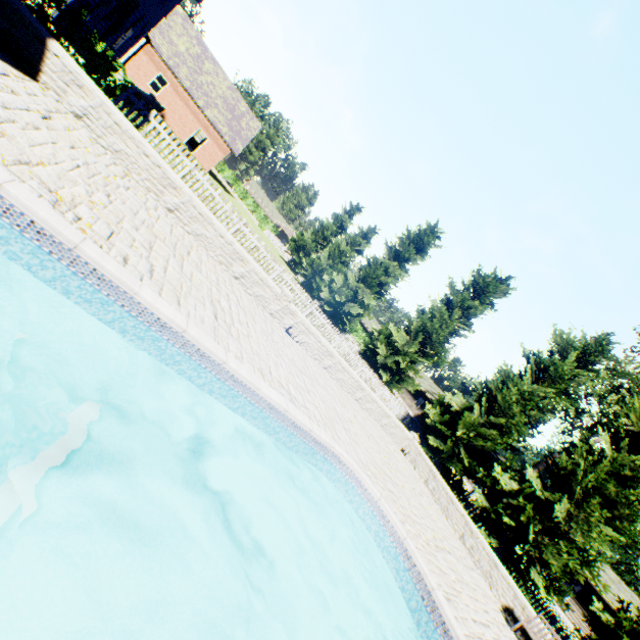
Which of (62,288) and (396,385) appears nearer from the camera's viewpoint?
(62,288)

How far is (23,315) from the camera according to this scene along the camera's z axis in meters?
4.11

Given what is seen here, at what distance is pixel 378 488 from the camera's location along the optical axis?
800 cm

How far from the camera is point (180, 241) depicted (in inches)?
305

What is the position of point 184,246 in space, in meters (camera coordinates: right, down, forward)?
(-3.22, -1.74, 7.74)

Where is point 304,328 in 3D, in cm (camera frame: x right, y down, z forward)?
(-54, 29, 1146)

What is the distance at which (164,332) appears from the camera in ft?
15.7

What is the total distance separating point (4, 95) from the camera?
494 cm

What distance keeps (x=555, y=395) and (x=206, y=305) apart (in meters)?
18.2

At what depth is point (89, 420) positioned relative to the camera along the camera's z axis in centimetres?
509

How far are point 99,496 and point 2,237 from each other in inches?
147

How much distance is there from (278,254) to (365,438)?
114 ft

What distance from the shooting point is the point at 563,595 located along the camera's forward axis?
11.8m

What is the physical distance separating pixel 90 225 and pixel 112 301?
114 centimetres

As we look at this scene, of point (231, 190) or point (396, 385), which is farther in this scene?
point (231, 190)

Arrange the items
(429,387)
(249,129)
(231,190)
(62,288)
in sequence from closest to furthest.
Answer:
(62,288)
(249,129)
(429,387)
(231,190)

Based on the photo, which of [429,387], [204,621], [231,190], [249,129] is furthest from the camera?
[231,190]

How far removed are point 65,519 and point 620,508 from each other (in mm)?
17775

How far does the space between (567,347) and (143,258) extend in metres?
20.2

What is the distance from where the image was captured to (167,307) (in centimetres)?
474

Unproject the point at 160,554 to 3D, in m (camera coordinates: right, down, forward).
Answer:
(-2.45, 3.62, 5.01)

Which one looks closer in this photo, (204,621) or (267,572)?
(204,621)

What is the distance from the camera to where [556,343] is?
1863cm
